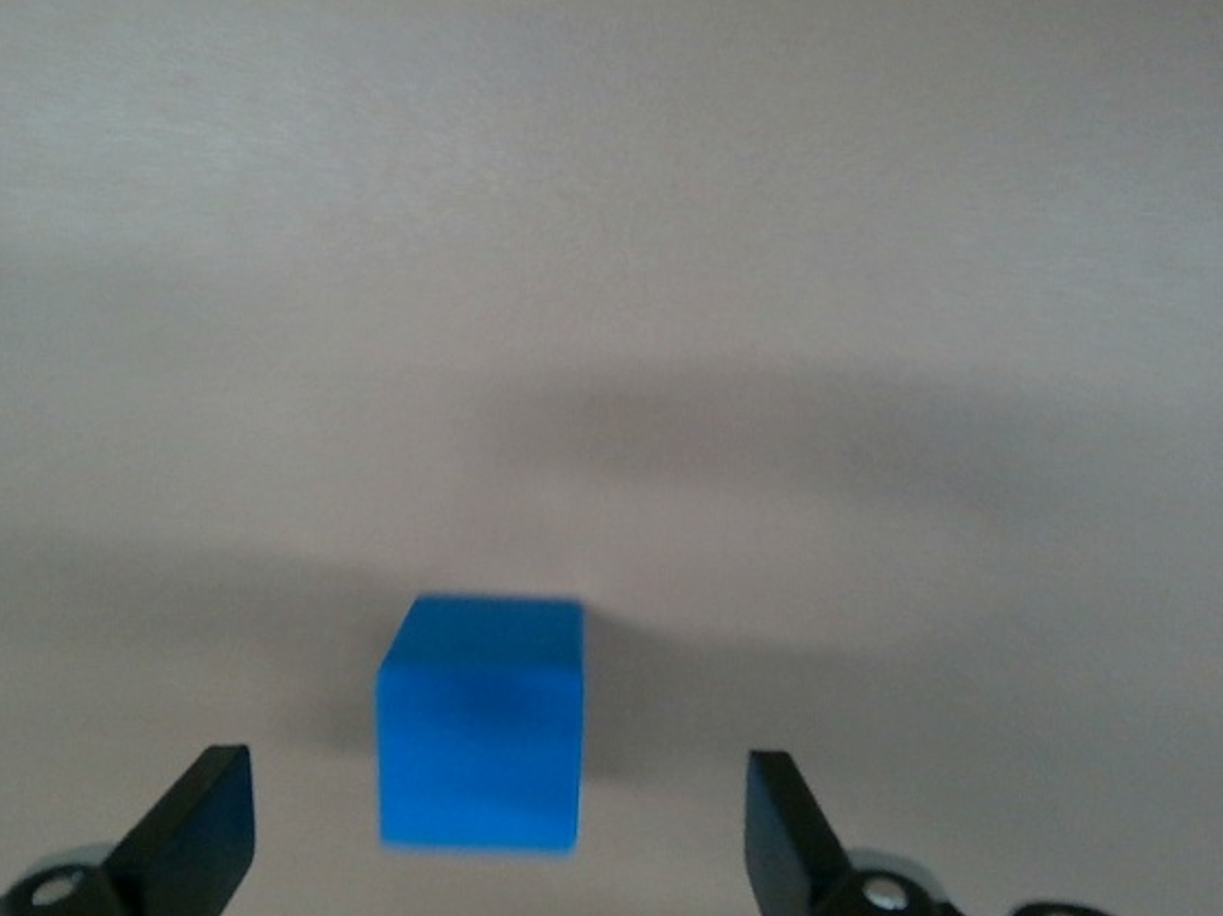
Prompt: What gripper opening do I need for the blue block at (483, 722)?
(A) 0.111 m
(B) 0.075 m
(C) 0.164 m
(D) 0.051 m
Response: D

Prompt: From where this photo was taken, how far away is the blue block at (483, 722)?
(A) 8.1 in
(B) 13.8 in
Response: A

